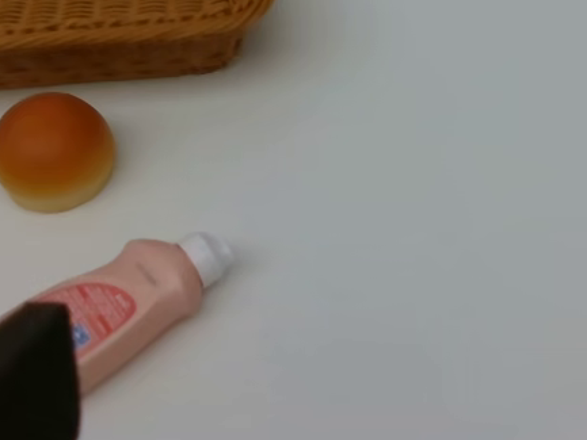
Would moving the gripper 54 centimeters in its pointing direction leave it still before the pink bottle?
No.

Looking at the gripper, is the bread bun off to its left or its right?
Left.

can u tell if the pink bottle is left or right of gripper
Left.

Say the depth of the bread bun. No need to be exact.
Approximately 45 centimeters.

